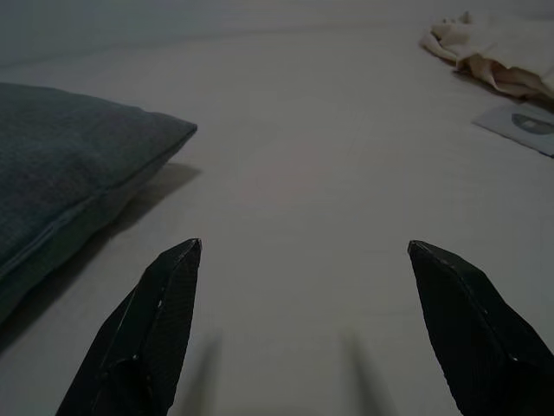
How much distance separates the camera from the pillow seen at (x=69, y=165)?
Close to 213 millimeters.
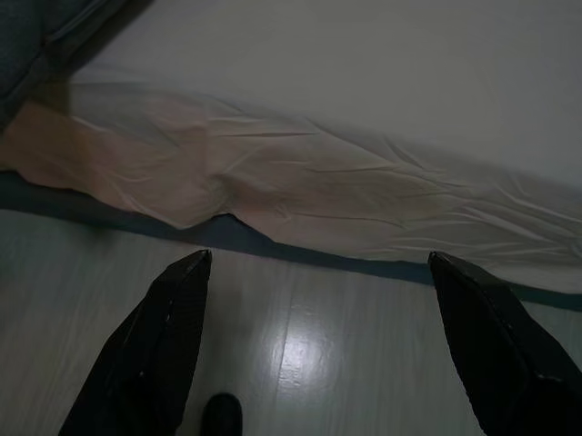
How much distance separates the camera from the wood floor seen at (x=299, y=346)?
Close to 631 millimeters.
